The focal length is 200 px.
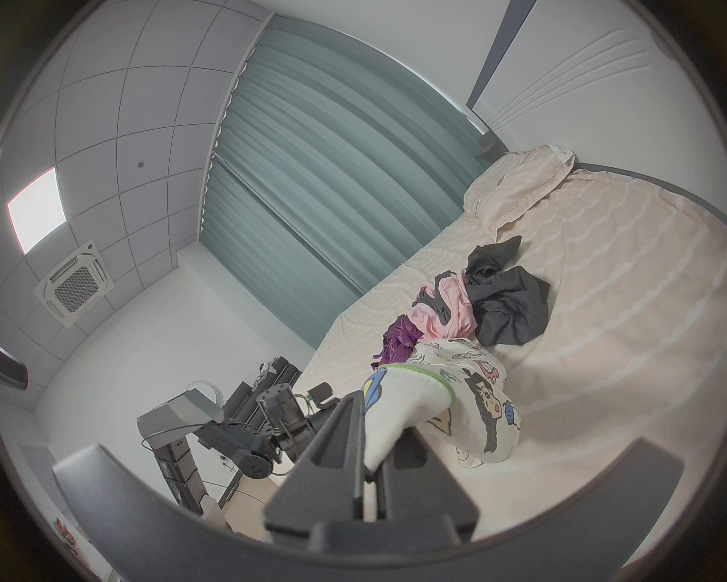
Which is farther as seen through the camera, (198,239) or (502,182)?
(198,239)

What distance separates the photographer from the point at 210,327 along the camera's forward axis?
8.356 feet

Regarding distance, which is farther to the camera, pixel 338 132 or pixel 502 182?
pixel 338 132

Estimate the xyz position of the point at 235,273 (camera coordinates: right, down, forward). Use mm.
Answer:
(-2037, -280, 2798)

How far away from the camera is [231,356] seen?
2.552 metres

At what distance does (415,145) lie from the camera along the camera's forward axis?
1.200m

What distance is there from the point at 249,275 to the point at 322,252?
144.1 cm

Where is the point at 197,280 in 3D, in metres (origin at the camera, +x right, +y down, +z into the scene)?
(-2.607, -0.163, 2.528)

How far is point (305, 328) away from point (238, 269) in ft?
4.516

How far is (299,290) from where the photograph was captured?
241.8cm

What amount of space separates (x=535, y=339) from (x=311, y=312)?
251.8 cm

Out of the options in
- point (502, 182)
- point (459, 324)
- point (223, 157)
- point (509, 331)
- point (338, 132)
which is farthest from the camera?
point (223, 157)

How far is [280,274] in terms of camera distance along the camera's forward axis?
238.3 cm

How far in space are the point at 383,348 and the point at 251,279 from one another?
8.973ft

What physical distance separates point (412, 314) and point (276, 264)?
2.210 meters

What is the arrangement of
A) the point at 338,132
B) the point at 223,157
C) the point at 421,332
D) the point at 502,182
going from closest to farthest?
the point at 421,332
the point at 502,182
the point at 338,132
the point at 223,157

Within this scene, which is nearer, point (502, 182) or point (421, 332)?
point (421, 332)

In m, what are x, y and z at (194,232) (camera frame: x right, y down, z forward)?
(-2.720, -0.959, 2.498)

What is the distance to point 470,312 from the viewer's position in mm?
377

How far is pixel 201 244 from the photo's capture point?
2710 millimetres

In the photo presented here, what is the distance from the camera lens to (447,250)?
0.869 metres

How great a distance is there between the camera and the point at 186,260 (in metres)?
2.441

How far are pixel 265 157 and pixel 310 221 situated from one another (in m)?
0.817
